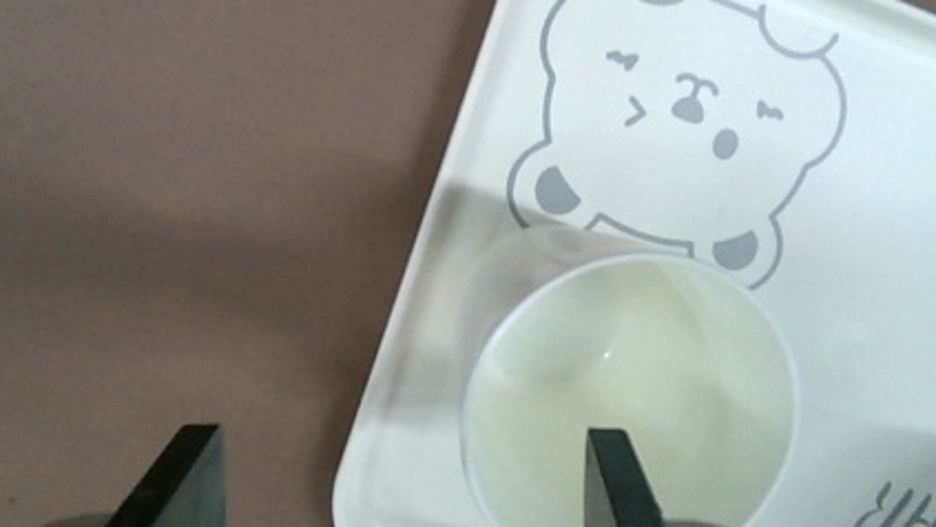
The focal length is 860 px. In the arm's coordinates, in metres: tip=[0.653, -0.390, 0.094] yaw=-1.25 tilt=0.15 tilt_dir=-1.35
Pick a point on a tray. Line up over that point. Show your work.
Tray: pixel (932, 198)
Going straight down, the gripper lands at: (375, 348)
Gap right in the image: about 0.184 m
Gap up in the image: about 0.037 m
Image right, in the arm's axes = (cos(yaw), sin(yaw)) = (cos(-1.25), sin(-1.25)) = (0.315, -0.949)
Image up, in the arm's axes = (-sin(yaw), cos(yaw)) = (0.949, 0.315)
Move = gap right * image right + gap up * image up = 0.184 * (0.315, -0.949) + 0.037 * (0.949, 0.315) = (0.093, -0.163) m
Target = tip + move = (0.653, -0.390) + (0.093, -0.163) = (0.746, -0.553) m
Distance to move = sqrt(0.093^2 + (-0.163)^2) = 0.188 m
Lined up before the move (within 0.02 m)? 0.188 >= 0.02, so no
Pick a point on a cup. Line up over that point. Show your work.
Cup: pixel (598, 331)
Going straight down, the gripper lands at: (375, 348)
Gap right in the image: about 0.070 m
Gap up in the image: about 0.000 m
Image right, in the arm's axes = (cos(yaw), sin(yaw)) = (cos(-1.25), sin(-1.25)) = (0.315, -0.949)
Image up, in the arm's axes = (-sin(yaw), cos(yaw)) = (0.949, 0.315)
Move = gap right * image right + gap up * image up = 0.070 * (0.315, -0.949) + 0.000 * (0.949, 0.315) = (0.022, -0.066) m
Target = tip + move = (0.653, -0.390) + (0.022, -0.066) = (0.675, -0.456) m
Distance to move = sqrt(0.022^2 + (-0.066)^2) = 0.070 m
Lined up before the move (within 0.02 m)? 0.070 >= 0.02, so no
